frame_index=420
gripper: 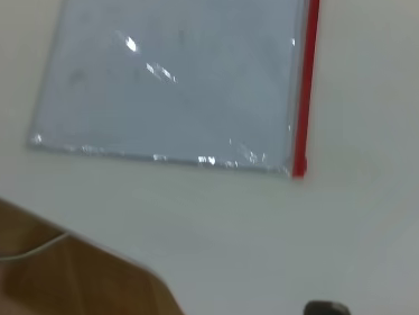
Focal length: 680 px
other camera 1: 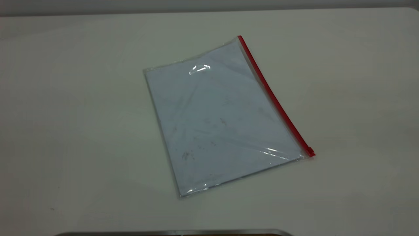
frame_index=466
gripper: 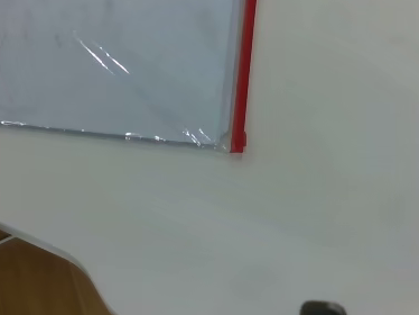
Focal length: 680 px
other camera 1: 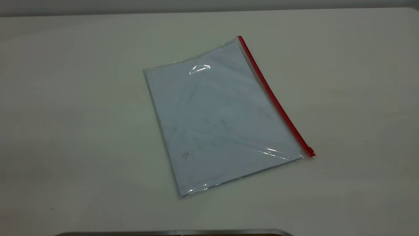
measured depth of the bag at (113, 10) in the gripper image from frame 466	549 mm
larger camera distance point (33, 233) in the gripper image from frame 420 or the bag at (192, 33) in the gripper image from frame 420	point (33, 233) in the gripper image from frame 420
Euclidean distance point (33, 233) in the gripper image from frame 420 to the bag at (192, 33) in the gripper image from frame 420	811 mm
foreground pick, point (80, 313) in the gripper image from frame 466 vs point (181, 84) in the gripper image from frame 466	point (181, 84) in the gripper image from frame 466
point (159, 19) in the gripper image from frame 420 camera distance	612 mm
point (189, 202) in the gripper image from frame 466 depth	483 mm
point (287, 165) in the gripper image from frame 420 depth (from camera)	551 mm
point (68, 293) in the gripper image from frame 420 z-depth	1257 mm
